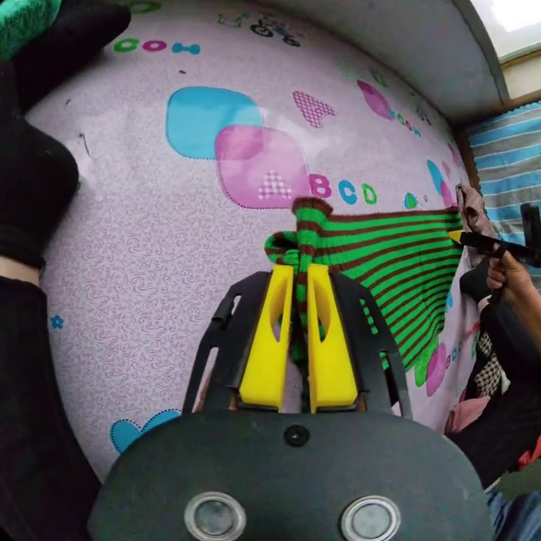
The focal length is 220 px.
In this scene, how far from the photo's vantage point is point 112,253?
0.160 m

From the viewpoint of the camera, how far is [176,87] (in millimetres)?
190

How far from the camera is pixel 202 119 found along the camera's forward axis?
0.203 m

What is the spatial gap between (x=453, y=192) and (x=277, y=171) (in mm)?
675

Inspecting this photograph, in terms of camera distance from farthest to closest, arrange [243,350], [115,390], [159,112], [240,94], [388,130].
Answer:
1. [388,130]
2. [240,94]
3. [159,112]
4. [115,390]
5. [243,350]

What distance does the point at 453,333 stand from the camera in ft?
1.388

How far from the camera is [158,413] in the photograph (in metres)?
0.159

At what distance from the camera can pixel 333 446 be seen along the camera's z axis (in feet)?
0.140

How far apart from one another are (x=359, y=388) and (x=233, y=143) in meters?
0.245

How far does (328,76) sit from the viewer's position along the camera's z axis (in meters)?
0.309

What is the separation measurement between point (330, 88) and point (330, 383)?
17.48 inches

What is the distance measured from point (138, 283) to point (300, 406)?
209mm

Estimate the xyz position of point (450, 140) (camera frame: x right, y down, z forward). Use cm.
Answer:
(76.5, -56.8, 64.7)

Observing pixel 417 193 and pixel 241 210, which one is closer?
pixel 241 210

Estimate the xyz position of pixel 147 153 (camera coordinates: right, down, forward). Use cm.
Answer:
(-12.0, -11.1, 17.7)

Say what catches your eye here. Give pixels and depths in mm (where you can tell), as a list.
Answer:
- pink cartoon-print sheet (169,201): 185 mm
- green striped sweater (388,263)

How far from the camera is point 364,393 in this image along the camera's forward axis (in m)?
0.060

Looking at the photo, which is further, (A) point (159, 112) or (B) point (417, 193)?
(B) point (417, 193)
